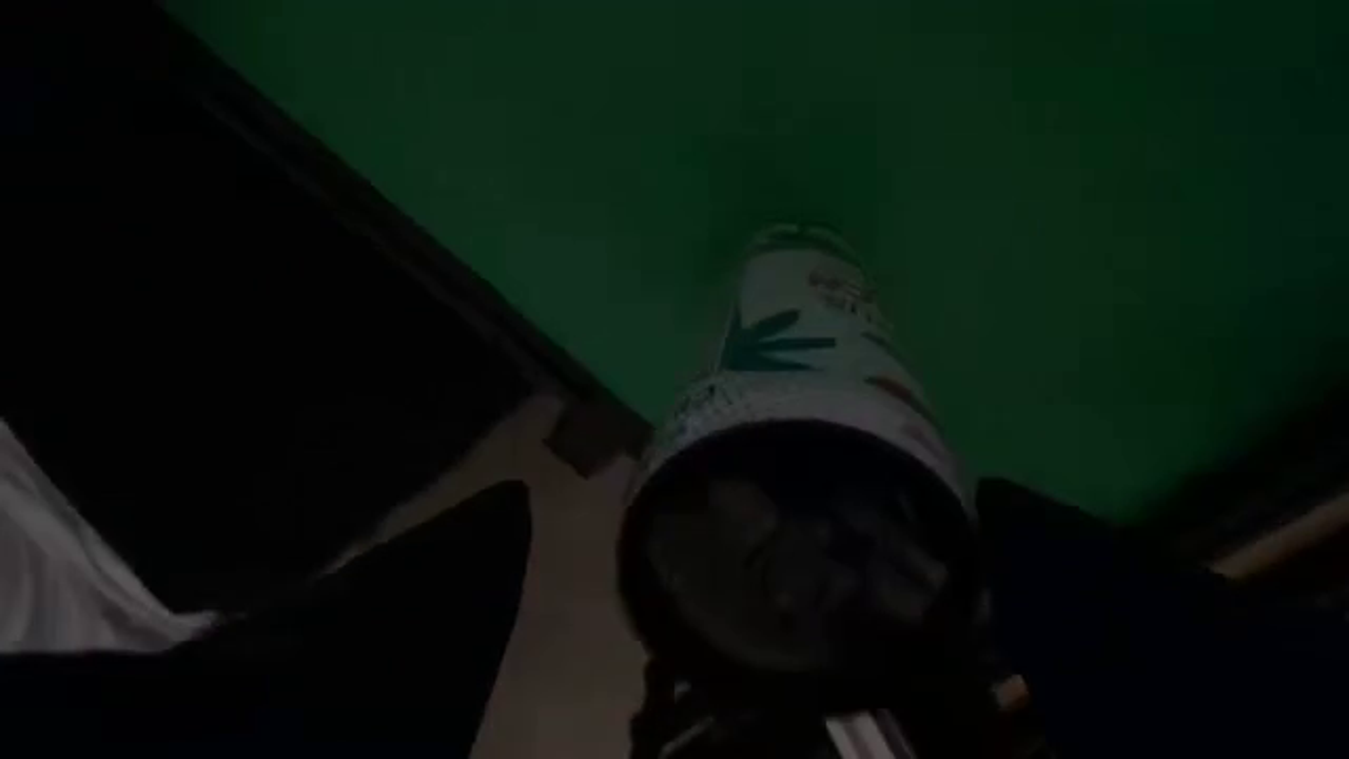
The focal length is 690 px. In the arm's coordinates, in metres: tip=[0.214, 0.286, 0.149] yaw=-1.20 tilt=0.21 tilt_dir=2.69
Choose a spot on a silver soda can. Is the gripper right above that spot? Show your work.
Silver soda can: at (802, 454)
Spot straight below the gripper: (745, 499)
Error right in the picture ~ 0.007 m
Error up in the picture ~ 0.008 m
Picture right, in the arm's axes = (cos(yaw), sin(yaw)) = (cos(-1.20), sin(-1.20)) = (0.362, -0.932)
Picture up, in the arm's axes = (-sin(yaw), cos(yaw)) = (0.932, 0.362)
Move = error right * picture right + error up * picture up = 0.007 * (0.362, -0.932) + 0.008 * (0.932, 0.362) = (0.010, -0.004) m
Goal = tip + move = (0.214, 0.286) + (0.010, -0.004) = (0.224, 0.282) m
Distance to move = sqrt(0.010**2 + (-0.004)**2) = 0.011 m
Lined up (within 0.02 m)? 0.011 < 0.02, so yes
